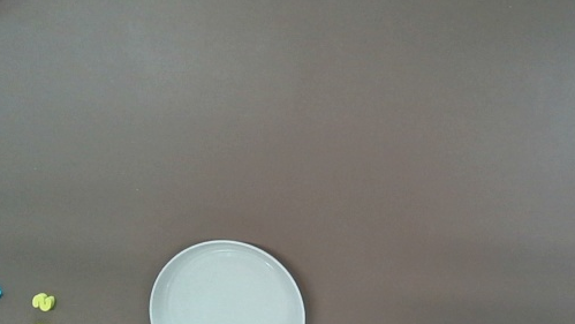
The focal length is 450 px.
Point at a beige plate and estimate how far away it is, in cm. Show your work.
Location: (226, 313)
Endpoints: (149, 314), (304, 314)
Apparent size = 304 − 149 = 155 px
Real size ≈ 19.9 cm
Distance = focal length × real size / apparent size = 450 × 19.9 / 155 = 57.8 cm
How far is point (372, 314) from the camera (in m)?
0.583
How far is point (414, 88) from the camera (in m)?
0.529
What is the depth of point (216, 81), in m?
0.534
